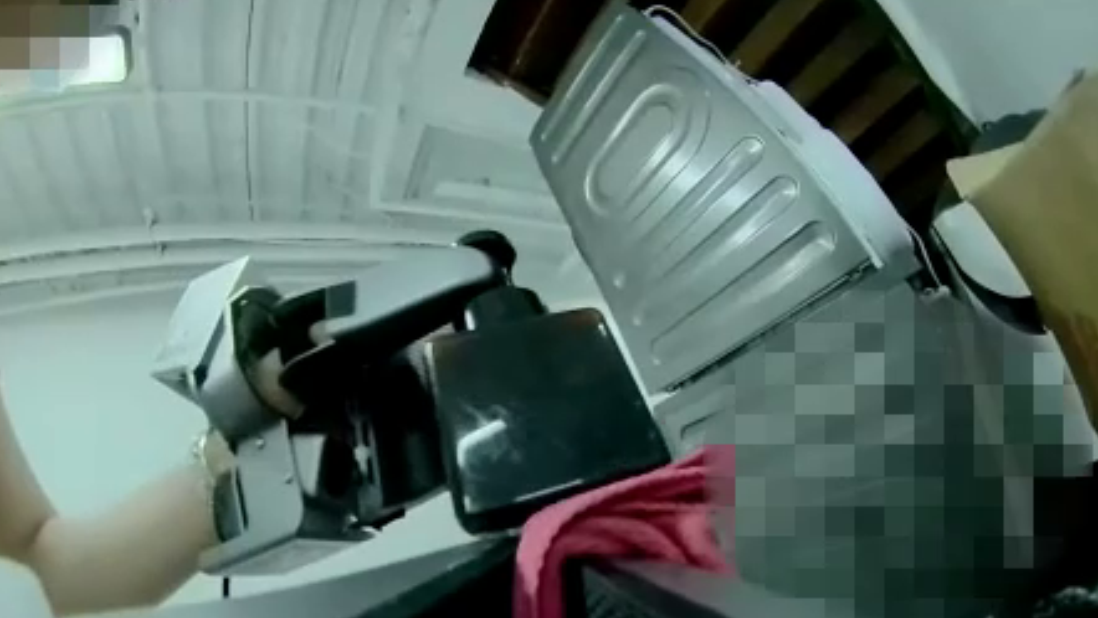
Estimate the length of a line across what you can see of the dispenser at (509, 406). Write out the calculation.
Physical size ~ 6.2 cm
Opposite edges: (441, 436), (621, 359)
Size in pixels = sqrt((621 - 441)**2 + (436 - 359)**2) = 196 px
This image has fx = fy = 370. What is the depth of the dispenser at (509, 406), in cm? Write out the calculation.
Depth = focal length * physical size / size in pixels = 370 * 6.2 / 196 = 11.7 cm
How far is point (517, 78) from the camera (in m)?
1.409
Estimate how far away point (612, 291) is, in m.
0.797
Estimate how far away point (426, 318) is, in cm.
15.5
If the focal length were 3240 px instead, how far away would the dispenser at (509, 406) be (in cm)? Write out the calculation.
Depth = focal length * physical size / size in pixels = 3240 * 6.2 / 196 = 102.5 cm
